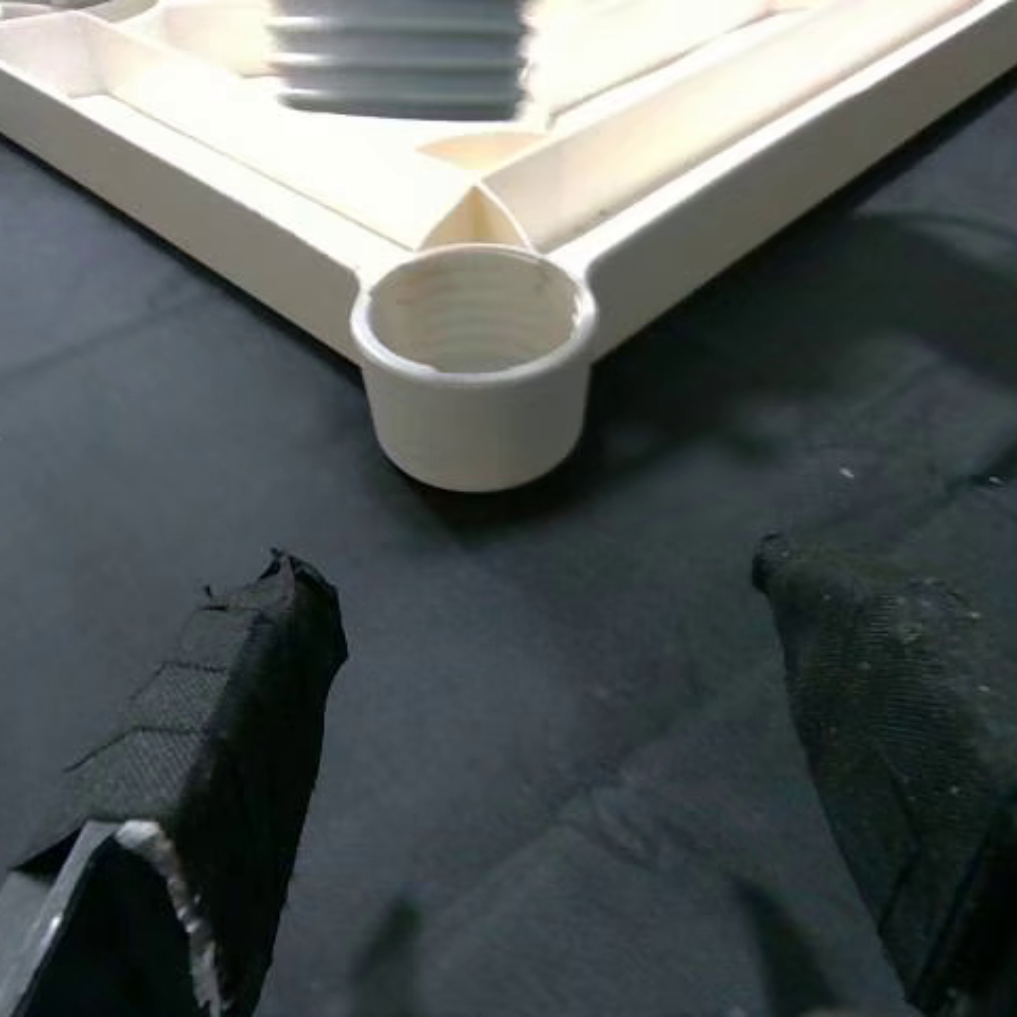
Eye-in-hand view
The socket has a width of 0.051 meters.
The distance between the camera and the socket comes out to 0.220 meters.
